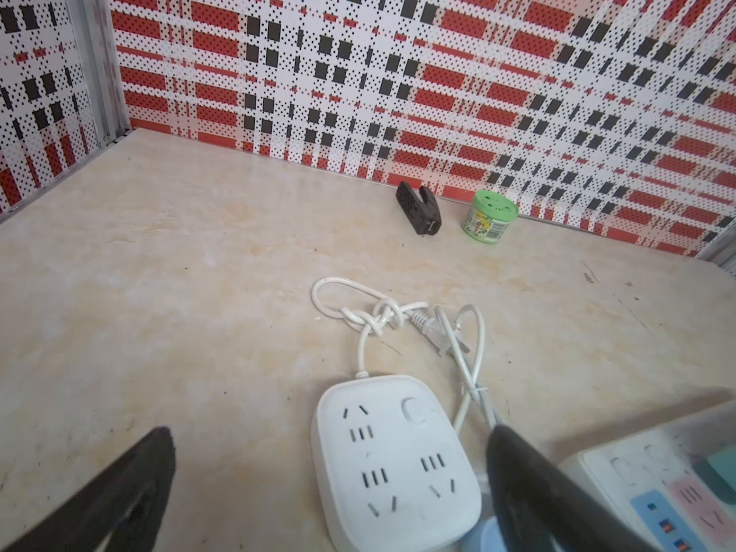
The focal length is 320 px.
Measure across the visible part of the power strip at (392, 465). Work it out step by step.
Actual size ≈ 10.1 cm
Edge pixels: (318, 482), (463, 449)
Size in pixels = √((463 − 318)² + (482 − 449)²) = 149 px
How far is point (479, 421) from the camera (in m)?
0.272
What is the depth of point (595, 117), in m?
0.553
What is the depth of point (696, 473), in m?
0.245
